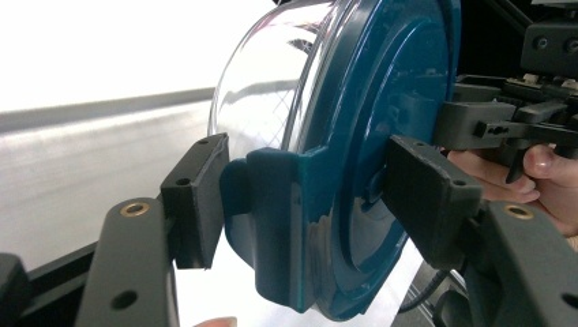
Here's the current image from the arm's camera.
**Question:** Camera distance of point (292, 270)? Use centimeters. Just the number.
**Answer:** 9.0

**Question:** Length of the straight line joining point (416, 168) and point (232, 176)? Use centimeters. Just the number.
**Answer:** 5.8

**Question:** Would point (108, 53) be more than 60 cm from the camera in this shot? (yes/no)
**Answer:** No

